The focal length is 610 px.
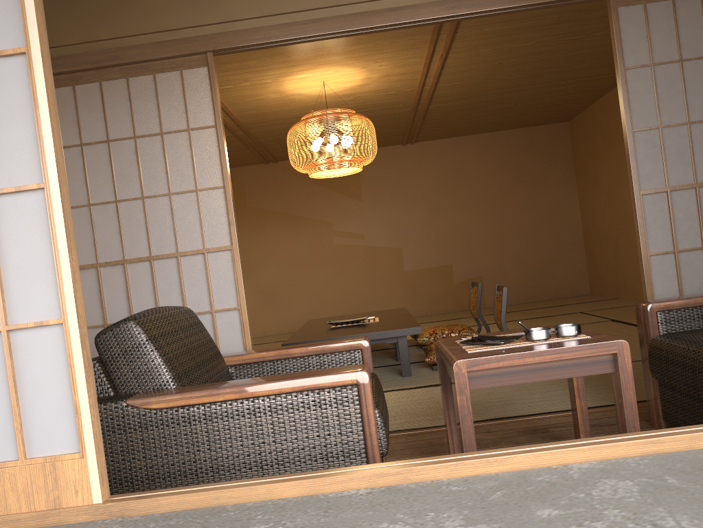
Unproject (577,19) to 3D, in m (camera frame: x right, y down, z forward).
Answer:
(1.75, -1.98, 4.71)

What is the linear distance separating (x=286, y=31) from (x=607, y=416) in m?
2.33

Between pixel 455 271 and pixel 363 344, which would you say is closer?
pixel 363 344

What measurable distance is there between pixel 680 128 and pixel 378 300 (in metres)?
5.69

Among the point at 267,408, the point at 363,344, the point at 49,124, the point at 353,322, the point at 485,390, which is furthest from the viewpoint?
the point at 353,322

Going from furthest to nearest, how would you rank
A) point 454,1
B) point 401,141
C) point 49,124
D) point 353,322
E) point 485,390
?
1. point 401,141
2. point 353,322
3. point 485,390
4. point 454,1
5. point 49,124

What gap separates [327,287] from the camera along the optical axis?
8866 mm

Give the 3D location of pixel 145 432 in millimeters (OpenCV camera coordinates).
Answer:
(-602, 454, 1776)

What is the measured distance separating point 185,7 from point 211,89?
1.44 feet

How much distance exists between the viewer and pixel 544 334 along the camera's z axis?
2.01m

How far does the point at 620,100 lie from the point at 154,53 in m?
2.22

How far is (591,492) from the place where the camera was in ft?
3.54

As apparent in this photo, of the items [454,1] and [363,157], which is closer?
[454,1]

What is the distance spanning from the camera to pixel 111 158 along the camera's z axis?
2955 millimetres

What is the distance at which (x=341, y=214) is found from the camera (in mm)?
8845

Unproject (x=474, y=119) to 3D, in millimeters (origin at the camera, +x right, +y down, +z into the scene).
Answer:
(1579, -1998, 7798)

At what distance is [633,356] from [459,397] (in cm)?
266

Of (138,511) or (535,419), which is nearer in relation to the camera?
(138,511)

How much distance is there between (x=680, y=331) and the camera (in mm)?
2408

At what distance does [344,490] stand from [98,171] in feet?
9.95

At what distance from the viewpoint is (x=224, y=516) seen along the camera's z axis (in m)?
1.19

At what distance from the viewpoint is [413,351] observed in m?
5.53

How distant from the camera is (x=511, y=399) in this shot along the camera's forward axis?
3.33 metres
